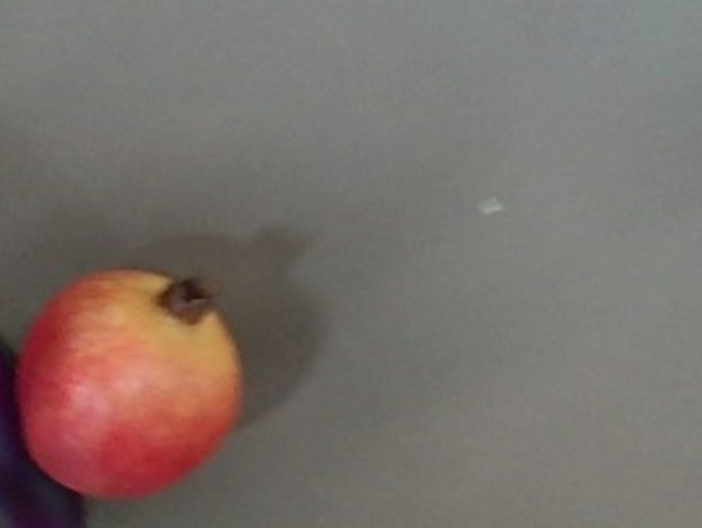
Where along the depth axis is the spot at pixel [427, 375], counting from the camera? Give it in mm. 378
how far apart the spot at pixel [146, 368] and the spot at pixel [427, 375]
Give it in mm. 116
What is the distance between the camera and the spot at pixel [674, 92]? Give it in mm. 348
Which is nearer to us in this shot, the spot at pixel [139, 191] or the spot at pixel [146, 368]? spot at pixel [146, 368]
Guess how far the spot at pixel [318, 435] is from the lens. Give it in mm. 387
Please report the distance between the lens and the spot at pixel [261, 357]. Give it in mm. 381
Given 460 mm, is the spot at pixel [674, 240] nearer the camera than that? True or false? True
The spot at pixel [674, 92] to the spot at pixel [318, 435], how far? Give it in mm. 178
